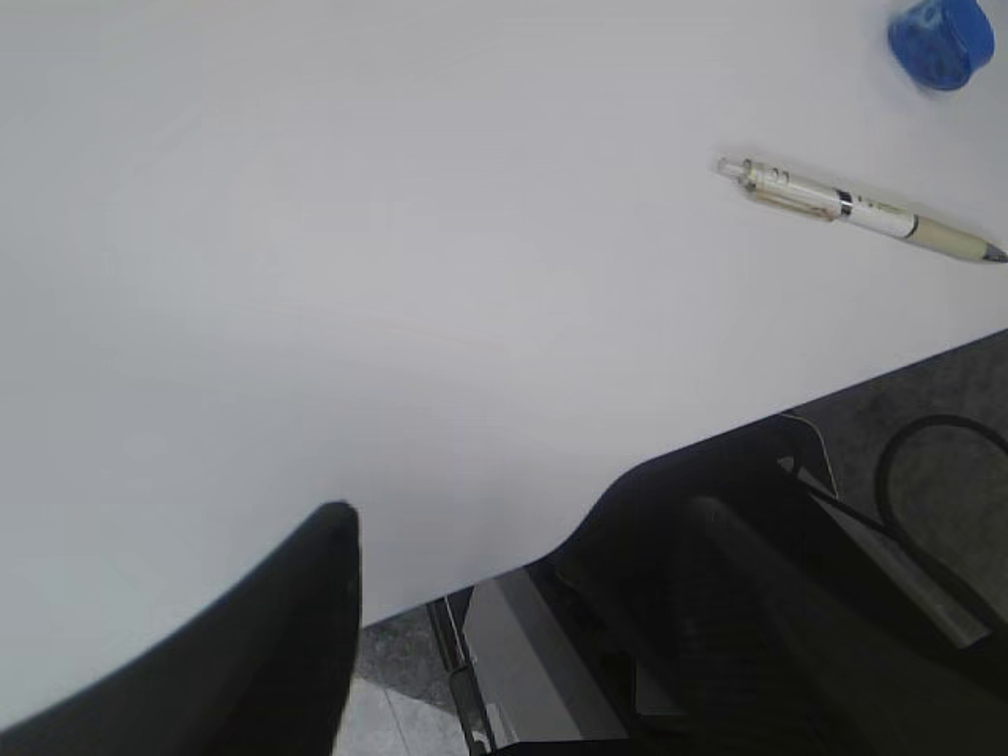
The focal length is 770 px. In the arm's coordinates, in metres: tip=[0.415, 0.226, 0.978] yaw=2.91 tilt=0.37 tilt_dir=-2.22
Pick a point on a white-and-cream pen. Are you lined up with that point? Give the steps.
White-and-cream pen: at (859, 213)
Going straight down, the gripper lands at: (435, 411)
Offset right in the picture ≈ 0.191 m
Offset up in the picture ≈ 0.088 m
Picture right, in the arm's axes = (cos(yaw), sin(yaw)) = (cos(2.91), sin(2.91)) = (-0.973, 0.230)
Picture up, in the arm's axes = (-sin(yaw), cos(yaw)) = (-0.230, -0.973)
Move = offset right · picture right + offset up · picture up = 0.191 · (-0.973, 0.230) + 0.088 · (-0.230, -0.973) = (-0.206, -0.042) m
Goal = tip + move = (0.415, 0.226) + (-0.206, -0.042) = (0.209, 0.184) m
Length of the move = √((-0.206)² + (-0.042)²) = 0.210 m
Lined up (within 0.02 m)? 0.210 ≥ 0.02, so no
